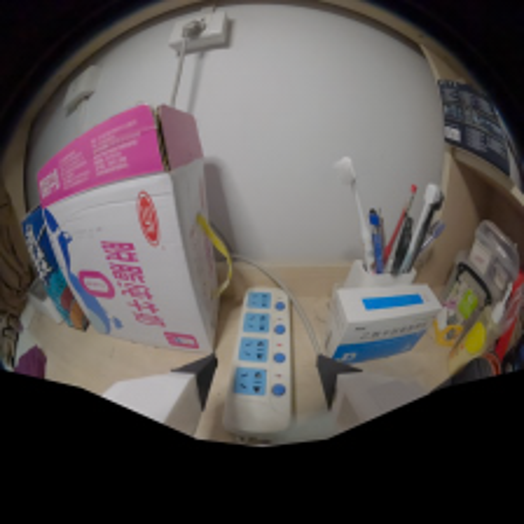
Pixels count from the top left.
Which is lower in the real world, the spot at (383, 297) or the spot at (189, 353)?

spot at (189, 353)

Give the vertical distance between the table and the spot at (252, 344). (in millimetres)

34

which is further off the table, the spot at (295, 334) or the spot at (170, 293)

spot at (170, 293)

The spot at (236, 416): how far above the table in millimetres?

32

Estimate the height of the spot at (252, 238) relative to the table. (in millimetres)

71

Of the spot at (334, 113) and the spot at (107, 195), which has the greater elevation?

spot at (334, 113)

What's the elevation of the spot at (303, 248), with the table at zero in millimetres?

52

